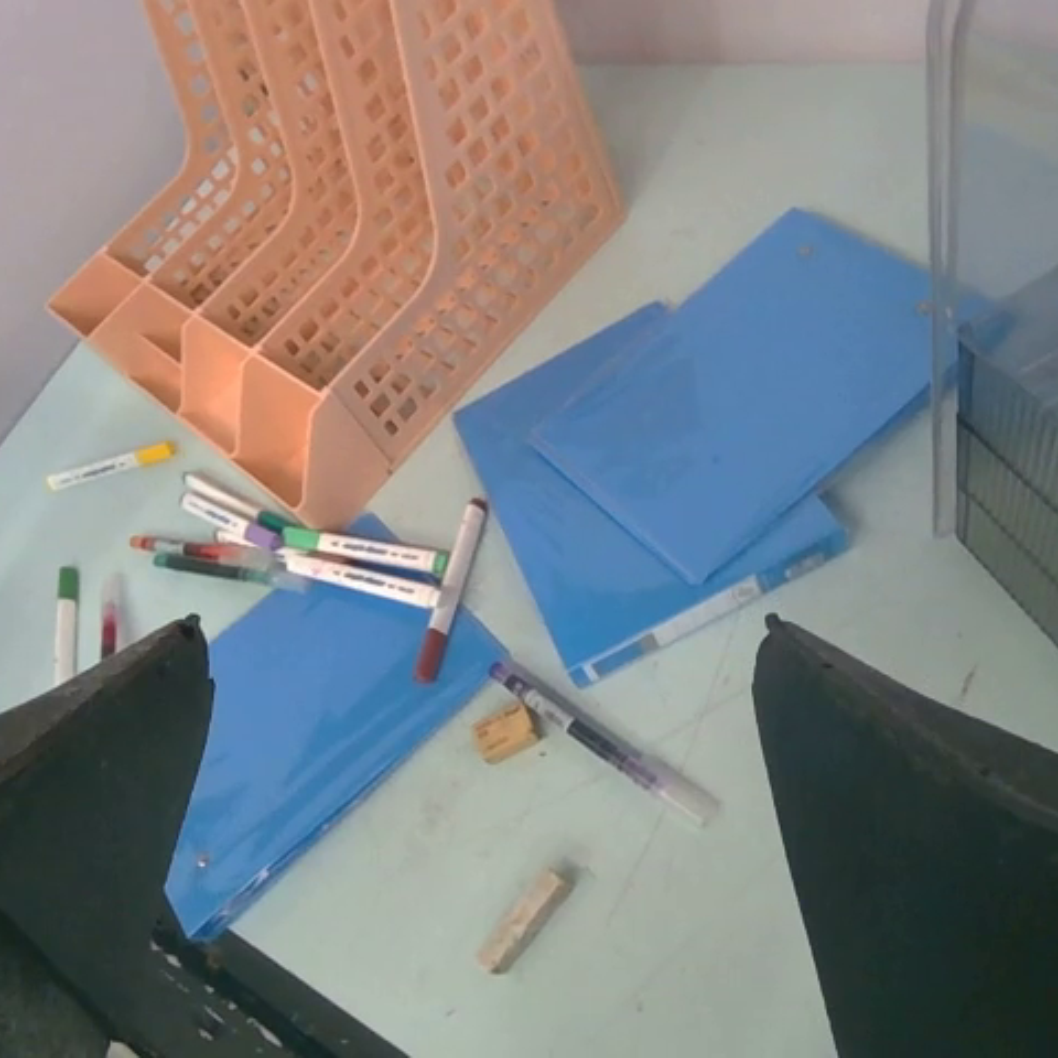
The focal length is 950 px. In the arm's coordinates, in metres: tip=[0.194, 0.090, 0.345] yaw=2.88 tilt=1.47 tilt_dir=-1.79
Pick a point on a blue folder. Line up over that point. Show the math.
Blue folder: pixel (616, 600)
Spot straight below the gripper: (776, 958)
Error right in the picture ~ -0.055 m
Error up in the picture ~ 0.179 m
Picture right, in the arm's axes = (cos(yaw), sin(yaw)) = (cos(2.88), sin(2.88)) = (-0.966, 0.259)
Picture up, in the arm's axes = (-sin(yaw), cos(yaw)) = (-0.259, -0.966)
Move = error right * picture right + error up * picture up = -0.055 * (-0.966, 0.259) + 0.179 * (-0.259, -0.966) = (0.007, -0.187) m
Target = tip + move = (0.194, 0.090) + (0.007, -0.187) = (0.201, -0.097) m
Distance to move = sqrt(0.007**2 + (-0.187)**2) = 0.187 m
Lined up to begin with (within 0.02 m)? 0.187 >= 0.02, so no
